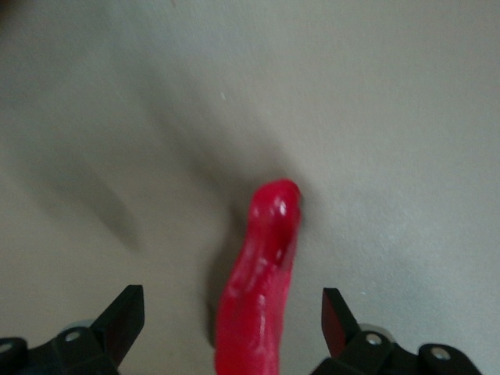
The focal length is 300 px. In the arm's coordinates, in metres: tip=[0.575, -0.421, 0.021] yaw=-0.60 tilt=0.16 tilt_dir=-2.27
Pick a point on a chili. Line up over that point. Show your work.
Chili: at (262, 288)
Spot straight below the gripper: (233, 305)
Gap right in the picture ~ 0.016 m
Gap up in the picture ~ 0.014 m
Picture right, in the arm's axes = (cos(yaw), sin(yaw)) = (cos(-0.60), sin(-0.60)) = (0.825, -0.565)
Picture up, in the arm's axes = (-sin(yaw), cos(yaw)) = (0.565, 0.825)
Move = gap right * picture right + gap up * picture up = 0.016 * (0.825, -0.565) + 0.014 * (0.565, 0.825) = (0.021, 0.003) m
New position = tip + move = (0.575, -0.421) + (0.021, 0.003) = (0.596, -0.418) m
Length of the move = sqrt(0.021**2 + 0.003**2) = 0.021 m
Lined up already (within 0.02 m)? 0.021 >= 0.02, so no
